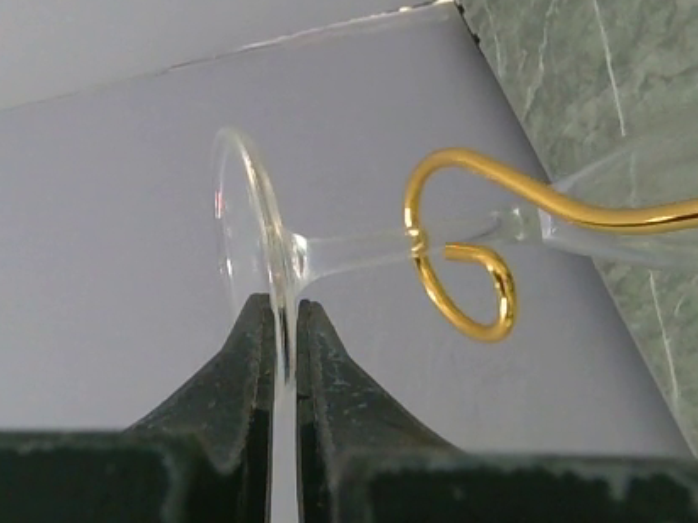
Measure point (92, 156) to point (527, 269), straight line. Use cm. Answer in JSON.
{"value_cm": 33.0}
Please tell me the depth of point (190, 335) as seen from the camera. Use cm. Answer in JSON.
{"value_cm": 42.8}
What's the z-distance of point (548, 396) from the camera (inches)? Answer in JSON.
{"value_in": 19.3}
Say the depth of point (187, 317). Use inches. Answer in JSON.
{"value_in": 17.0}
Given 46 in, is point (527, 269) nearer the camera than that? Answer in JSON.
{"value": true}
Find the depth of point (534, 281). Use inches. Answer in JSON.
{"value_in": 20.2}
